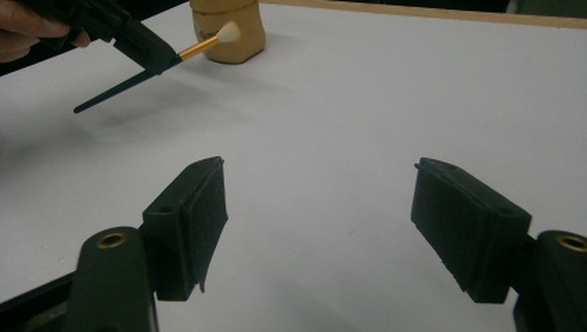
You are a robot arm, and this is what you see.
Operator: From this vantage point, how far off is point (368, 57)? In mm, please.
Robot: About 323 millimeters.
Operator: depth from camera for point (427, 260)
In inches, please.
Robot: About 5.9 inches.
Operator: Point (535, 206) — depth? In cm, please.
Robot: About 16.3 centimeters.
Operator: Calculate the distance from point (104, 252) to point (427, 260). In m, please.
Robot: About 0.142 meters.
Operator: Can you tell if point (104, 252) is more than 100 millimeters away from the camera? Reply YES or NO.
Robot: NO.
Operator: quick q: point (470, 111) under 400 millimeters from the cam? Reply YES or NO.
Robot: YES.
